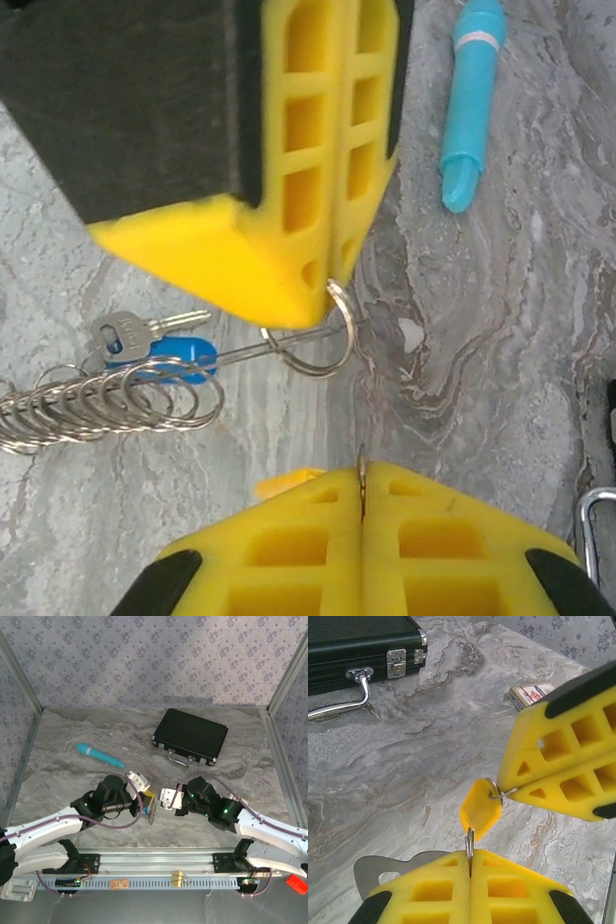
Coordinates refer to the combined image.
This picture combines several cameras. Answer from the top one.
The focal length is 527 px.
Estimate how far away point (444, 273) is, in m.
0.35
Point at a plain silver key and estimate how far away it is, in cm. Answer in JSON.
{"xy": [128, 331], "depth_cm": 22.7}
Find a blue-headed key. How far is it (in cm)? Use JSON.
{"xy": [183, 354], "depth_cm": 22.5}
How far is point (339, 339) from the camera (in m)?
0.29
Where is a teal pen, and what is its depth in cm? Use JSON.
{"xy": [470, 98], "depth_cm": 40.1}
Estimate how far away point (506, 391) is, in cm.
33.4
